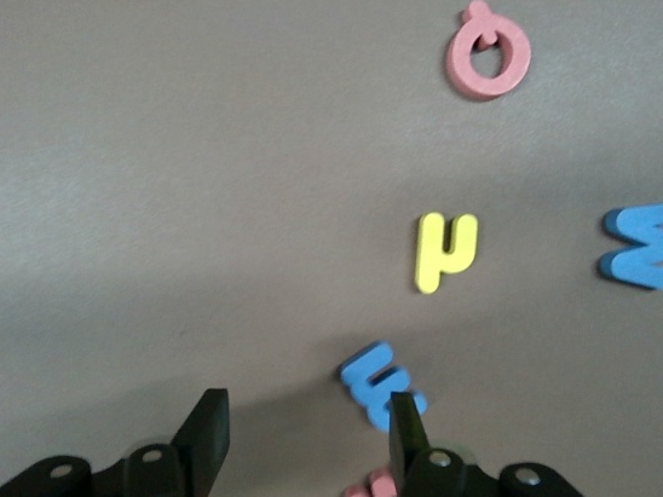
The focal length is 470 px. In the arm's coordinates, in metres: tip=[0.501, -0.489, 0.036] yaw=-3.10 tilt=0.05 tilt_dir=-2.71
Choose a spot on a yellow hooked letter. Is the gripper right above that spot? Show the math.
Yellow hooked letter: at (445, 249)
Where the gripper would land: (310, 384)
Error right in the picture ≈ 0.061 m
Error up in the picture ≈ 0.058 m
Picture right, in the arm's axes = (cos(yaw), sin(yaw)) = (cos(-3.10), sin(-3.10)) = (-0.999, -0.042)
Picture up, in the arm's axes = (-sin(yaw), cos(yaw)) = (0.042, -0.999)
Move = error right · picture right + error up · picture up = 0.061 · (-0.999, -0.042) + 0.058 · (0.042, -0.999) = (-0.059, -0.061) m
Target = tip + move = (0.501, -0.489) + (-0.059, -0.061) = (0.442, -0.550) m
Length of the move = √((-0.059)² + (-0.061)²) = 0.085 m
Lined up (within 0.02 m)? 0.085 ≥ 0.02, so no
